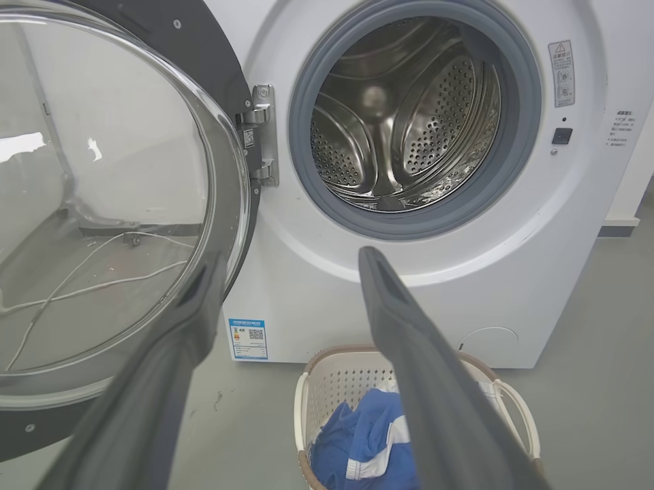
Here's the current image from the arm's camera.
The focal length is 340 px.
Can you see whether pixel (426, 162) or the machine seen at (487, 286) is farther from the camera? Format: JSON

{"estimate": "pixel (426, 162)"}

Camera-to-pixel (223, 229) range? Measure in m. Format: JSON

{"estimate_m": 0.370}

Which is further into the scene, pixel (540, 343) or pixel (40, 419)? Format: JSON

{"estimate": "pixel (540, 343)"}

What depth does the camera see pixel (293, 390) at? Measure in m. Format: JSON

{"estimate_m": 0.659}

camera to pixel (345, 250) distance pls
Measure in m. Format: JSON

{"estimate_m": 0.563}

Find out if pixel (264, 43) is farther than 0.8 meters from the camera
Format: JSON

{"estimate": false}

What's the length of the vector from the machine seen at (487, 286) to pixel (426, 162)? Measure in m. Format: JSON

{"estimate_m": 0.401}

